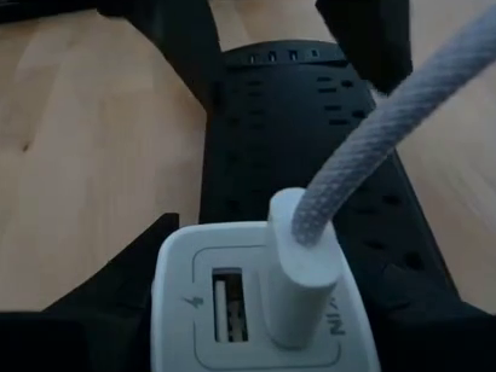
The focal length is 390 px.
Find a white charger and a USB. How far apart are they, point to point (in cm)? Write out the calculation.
White charger: pixel (254, 307), depth ≈ 6.6 cm
USB: pixel (424, 96), depth ≈ 5.2 cm
Offset across the image ≈ 3.9 cm
Depth offset = 6.6 - 5.2 = 1.4 cm
Straight-line distance = √(offset across the image² + depth offset²) = √(3.9² + 1.4²) = 4.1 cm
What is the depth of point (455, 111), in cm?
24.6
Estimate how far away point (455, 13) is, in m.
0.341
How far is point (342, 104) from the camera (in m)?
0.219
